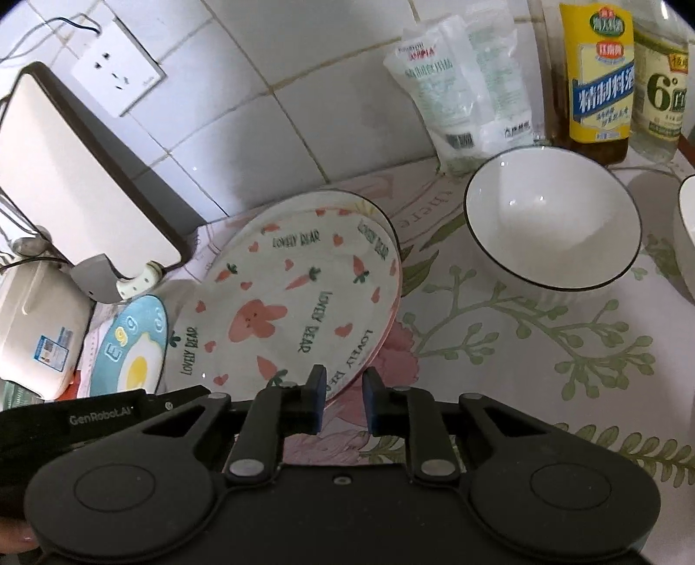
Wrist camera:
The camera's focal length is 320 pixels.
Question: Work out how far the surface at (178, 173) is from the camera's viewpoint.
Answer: Close to 346 mm.

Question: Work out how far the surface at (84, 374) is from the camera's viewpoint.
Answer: Close to 430 mm.

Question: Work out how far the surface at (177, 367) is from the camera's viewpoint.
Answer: Close to 216 mm.

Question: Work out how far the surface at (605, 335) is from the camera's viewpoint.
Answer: Close to 168 mm.

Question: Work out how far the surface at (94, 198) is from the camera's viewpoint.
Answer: Close to 316 mm.

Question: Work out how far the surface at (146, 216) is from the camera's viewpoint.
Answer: Close to 341 mm.

